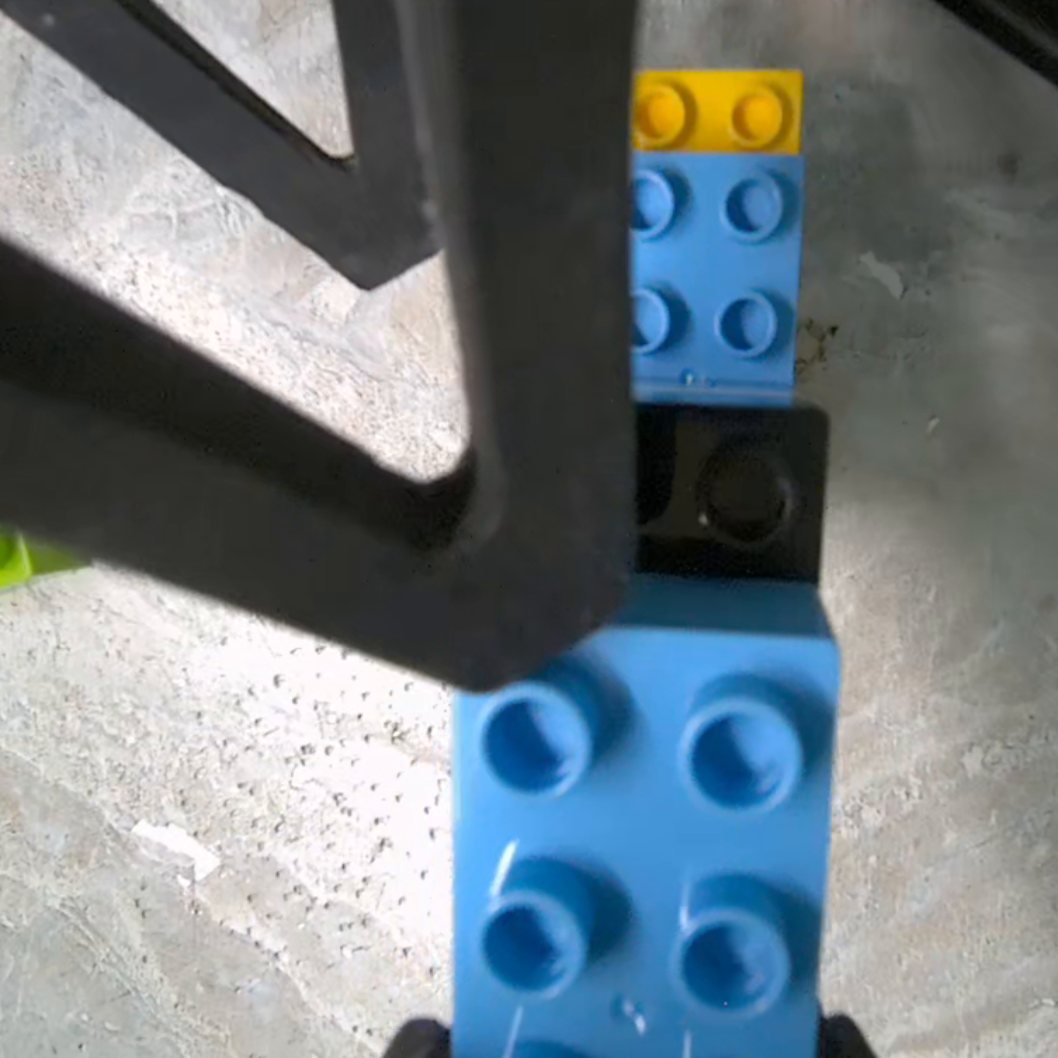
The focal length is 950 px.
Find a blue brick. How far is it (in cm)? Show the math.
Position in the image: (635, 766)
Opposite edges: (455, 961), (816, 982)
Apparent span = √((816 − 455)² + (982 − 961)²) = 362 px
Real span ≈ 3.1 cm
Depth = focal length × real span / apparent span = 950 × 3.1 / 362 = 8.1 cm
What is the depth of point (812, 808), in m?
0.081
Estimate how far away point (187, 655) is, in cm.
22.7
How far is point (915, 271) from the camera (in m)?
0.201
